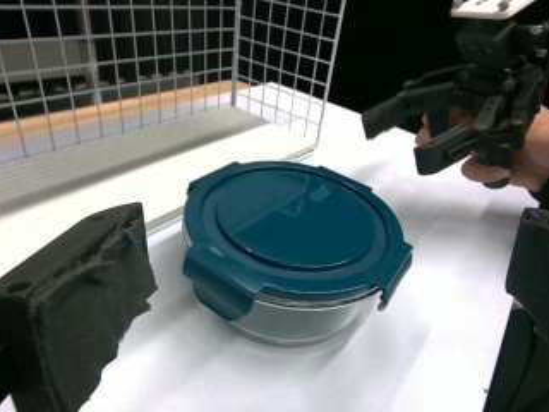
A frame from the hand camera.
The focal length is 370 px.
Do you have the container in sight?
Yes
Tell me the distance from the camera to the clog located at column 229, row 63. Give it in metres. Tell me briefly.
I can't spot any clog.
